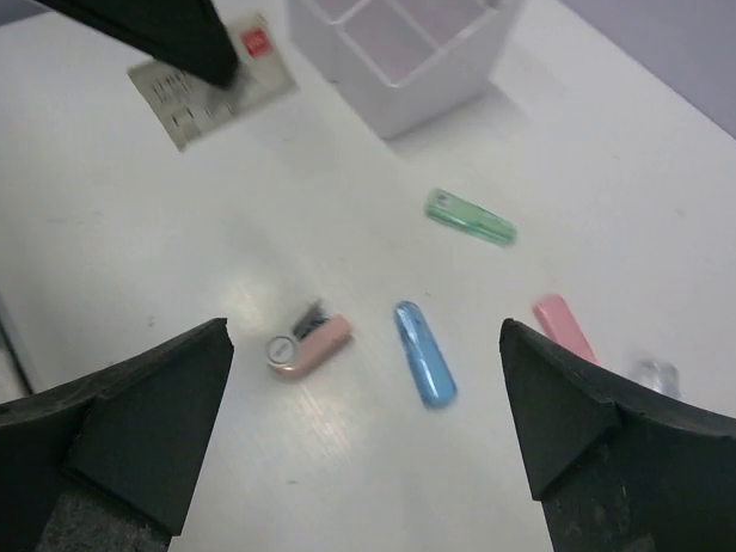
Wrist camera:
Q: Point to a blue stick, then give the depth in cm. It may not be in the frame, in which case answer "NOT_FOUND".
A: (423, 353), 36 cm
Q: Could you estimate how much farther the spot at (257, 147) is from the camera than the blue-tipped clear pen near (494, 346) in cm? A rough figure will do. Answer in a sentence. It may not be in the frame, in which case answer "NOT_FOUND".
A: NOT_FOUND
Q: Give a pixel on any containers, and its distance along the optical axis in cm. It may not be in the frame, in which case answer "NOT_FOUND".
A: (454, 90), 46 cm
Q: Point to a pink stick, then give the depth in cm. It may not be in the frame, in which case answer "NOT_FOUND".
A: (566, 327), 38 cm
